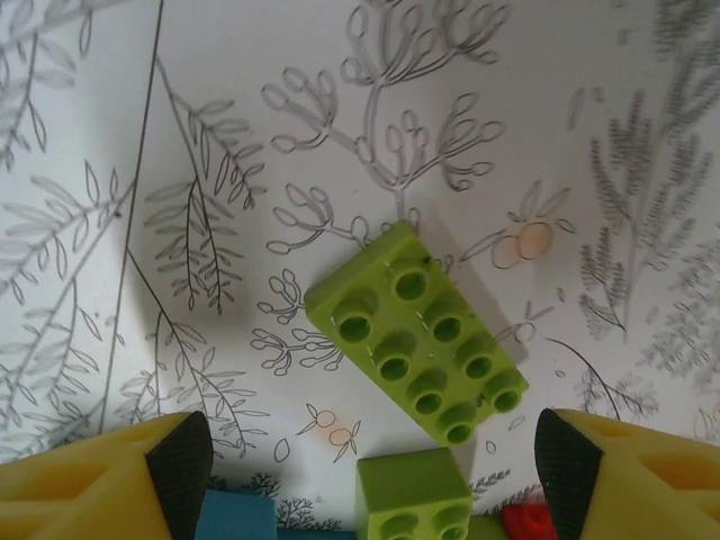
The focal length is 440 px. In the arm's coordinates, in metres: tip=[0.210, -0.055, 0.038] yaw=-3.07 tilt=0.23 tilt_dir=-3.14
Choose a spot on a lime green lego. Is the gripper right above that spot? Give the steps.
Lime green lego: pixel (390, 309)
Going straight down, the gripper lands at: (354, 374)
Gap right in the picture ≈ 0.010 m
Gap up in the picture ≈ 0.017 m
Picture right, in the arm's axes = (cos(yaw), sin(yaw)) = (cos(-3.07), sin(-3.07)) = (-0.997, -0.072)
Picture up, in the arm's axes = (-sin(yaw), cos(yaw)) = (0.072, -0.997)
Move = gap right × picture right + gap up × picture up = 0.010 × (-0.997, -0.072) + 0.017 × (0.072, -0.997) = (-0.009, -0.018) m
Goal = tip + move = (0.210, -0.055) + (-0.009, -0.018) = (0.201, -0.073) m
Length of the move = √((-0.009)² + (-0.018)²) = 0.02012 m
Lined up (within 0.02 m)? 0.02012 ≥ 0.02, so no
